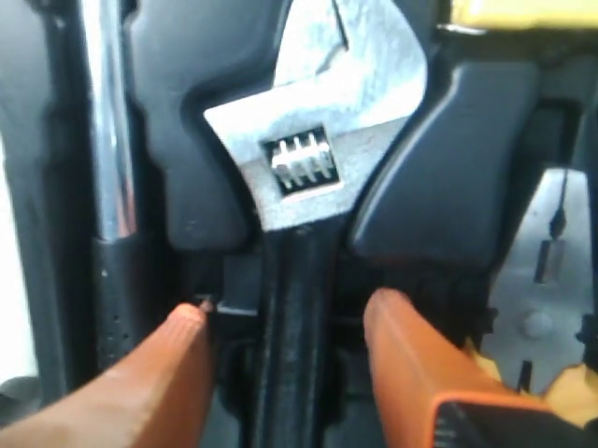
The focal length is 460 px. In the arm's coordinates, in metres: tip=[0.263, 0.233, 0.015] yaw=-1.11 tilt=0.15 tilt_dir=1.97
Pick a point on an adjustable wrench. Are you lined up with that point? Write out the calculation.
Adjustable wrench: at (313, 140)
Going straight down, the gripper lands at: (300, 310)
Offset right in the picture ≈ 0.001 m
Offset up in the picture ≈ 0.047 m
Picture right, in the arm's axes = (cos(yaw), sin(yaw)) = (cos(-1.11), sin(-1.11)) = (0.445, -0.896)
Picture up, in the arm's axes = (-sin(yaw), cos(yaw)) = (0.896, 0.445)
Move = offset right × picture right + offset up × picture up = 0.001 × (0.445, -0.896) + 0.047 × (0.896, 0.445) = (0.043, 0.020) m
New position = tip + move = (0.263, 0.233) + (0.043, 0.020) = (0.306, 0.253) m
Length of the move = √(0.043² + 0.020²) = 0.047 m
Lined up (within 0.02 m)? 0.047 ≥ 0.02, so no
